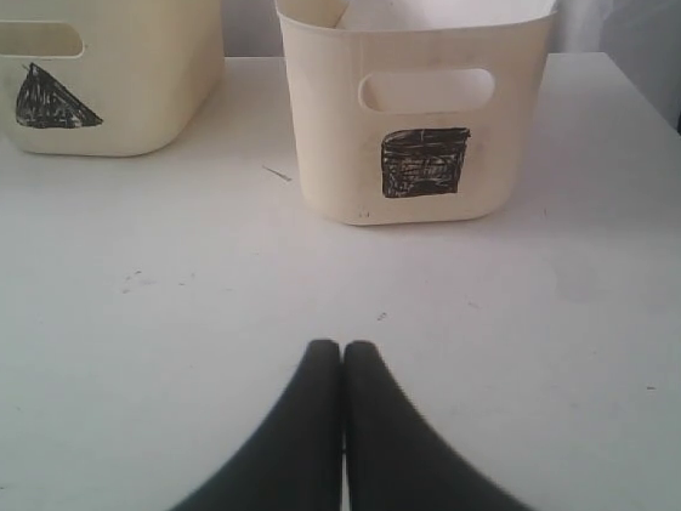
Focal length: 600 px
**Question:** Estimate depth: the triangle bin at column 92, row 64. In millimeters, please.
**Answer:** 469 millimeters.

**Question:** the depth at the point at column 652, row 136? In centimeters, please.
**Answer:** 55.3 centimeters.

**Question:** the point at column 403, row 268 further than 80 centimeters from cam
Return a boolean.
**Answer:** False

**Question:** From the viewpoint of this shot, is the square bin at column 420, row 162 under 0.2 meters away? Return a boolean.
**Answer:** False

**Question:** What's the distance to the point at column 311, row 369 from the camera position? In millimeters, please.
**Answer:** 105 millimeters.

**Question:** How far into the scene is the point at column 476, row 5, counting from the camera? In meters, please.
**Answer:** 0.451 meters.

